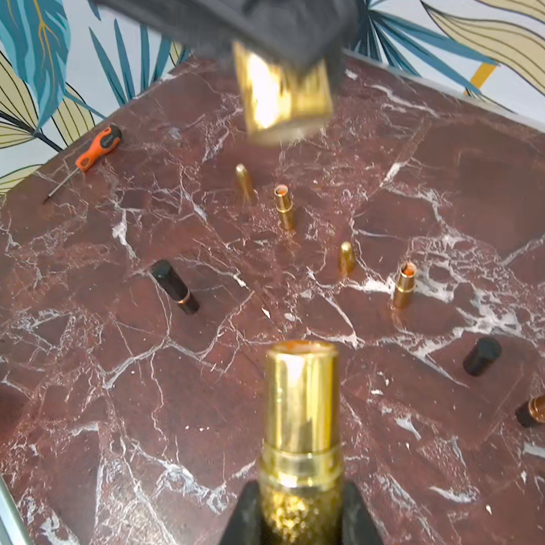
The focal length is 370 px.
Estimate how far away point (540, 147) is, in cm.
46.8
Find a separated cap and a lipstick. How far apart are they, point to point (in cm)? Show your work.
Separated cap: pixel (283, 98), depth ≈ 7.8 cm
Lipstick: pixel (300, 411), depth ≈ 7.5 cm
Gap across the image ≈ 6.1 cm
Depth gap = 7.8 - 7.5 = 0.3 cm
Distance = sqrt(gap across the image^2 + depth gap^2) = sqrt(6.1^2 + 0.3^2) = 6.1 cm
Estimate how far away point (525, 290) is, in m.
0.38
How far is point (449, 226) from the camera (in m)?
0.43
